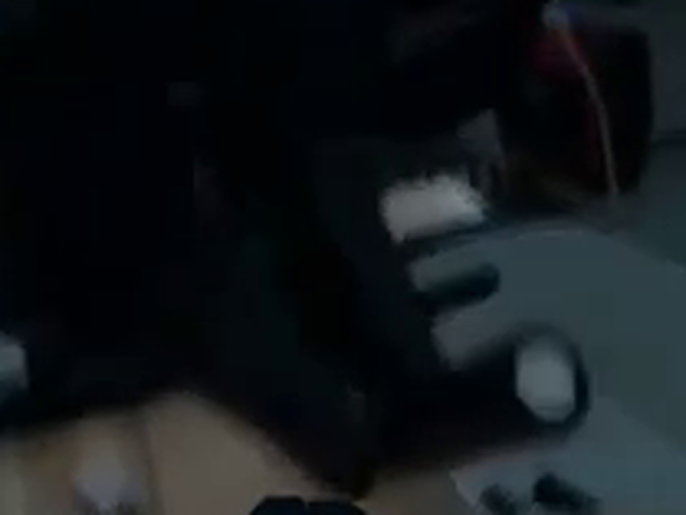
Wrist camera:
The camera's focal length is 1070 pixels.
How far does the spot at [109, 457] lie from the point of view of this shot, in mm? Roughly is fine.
510 millimetres

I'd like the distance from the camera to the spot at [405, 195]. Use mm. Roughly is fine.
753 millimetres

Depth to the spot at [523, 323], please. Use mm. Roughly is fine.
516 millimetres

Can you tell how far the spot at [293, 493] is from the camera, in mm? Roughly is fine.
473 millimetres

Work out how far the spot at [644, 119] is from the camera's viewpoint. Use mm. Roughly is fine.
2858 millimetres

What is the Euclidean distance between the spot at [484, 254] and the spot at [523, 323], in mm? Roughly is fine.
38 millimetres

